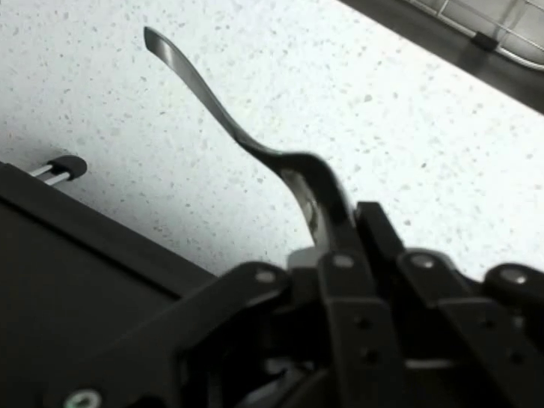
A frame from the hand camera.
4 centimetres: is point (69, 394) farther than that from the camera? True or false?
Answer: True.
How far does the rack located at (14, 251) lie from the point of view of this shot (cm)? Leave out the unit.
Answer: 24.5
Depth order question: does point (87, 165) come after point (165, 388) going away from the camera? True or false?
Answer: True.
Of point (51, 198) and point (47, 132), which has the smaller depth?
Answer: point (51, 198)
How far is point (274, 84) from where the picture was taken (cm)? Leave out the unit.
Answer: 31.6
